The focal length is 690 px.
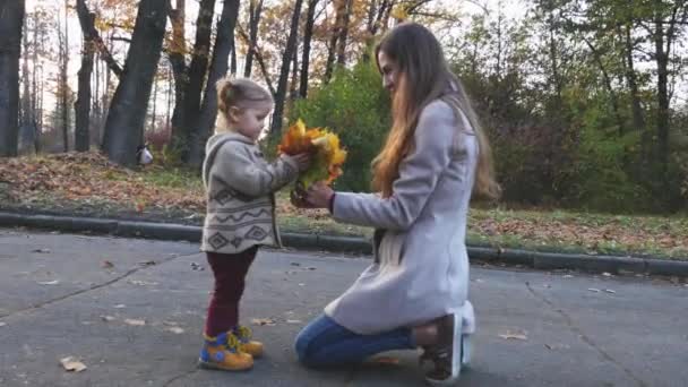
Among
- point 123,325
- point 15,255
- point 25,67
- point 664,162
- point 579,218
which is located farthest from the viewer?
point 25,67

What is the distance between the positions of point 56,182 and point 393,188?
8628 mm

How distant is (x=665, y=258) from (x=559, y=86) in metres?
12.9

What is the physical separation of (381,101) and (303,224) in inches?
335

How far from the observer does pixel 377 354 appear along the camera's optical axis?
11.3 feet

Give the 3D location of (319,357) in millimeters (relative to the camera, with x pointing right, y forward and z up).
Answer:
(-113, 3199, -757)

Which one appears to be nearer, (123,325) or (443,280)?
(443,280)

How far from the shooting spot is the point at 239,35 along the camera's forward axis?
30.0m

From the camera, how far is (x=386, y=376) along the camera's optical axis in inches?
126

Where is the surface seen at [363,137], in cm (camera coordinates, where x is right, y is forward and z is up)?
(43, 1512, 123)

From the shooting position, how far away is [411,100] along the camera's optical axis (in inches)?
121

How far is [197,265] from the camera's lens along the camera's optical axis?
6090 mm

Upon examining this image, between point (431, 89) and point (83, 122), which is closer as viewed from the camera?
point (431, 89)

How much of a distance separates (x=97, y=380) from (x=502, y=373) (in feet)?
6.16

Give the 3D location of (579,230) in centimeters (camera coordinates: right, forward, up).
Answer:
(337, 987, -53)

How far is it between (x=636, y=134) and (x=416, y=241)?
17149mm

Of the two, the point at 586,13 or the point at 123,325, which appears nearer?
the point at 123,325

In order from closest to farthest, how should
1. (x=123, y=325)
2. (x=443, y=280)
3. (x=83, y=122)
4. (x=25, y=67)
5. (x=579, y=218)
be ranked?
(x=443, y=280) → (x=123, y=325) → (x=579, y=218) → (x=83, y=122) → (x=25, y=67)

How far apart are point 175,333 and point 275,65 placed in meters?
30.4

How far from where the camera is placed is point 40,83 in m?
55.2

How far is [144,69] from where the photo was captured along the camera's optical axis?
49.1ft

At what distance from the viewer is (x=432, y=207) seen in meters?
3.02

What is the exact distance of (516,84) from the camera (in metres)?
18.3
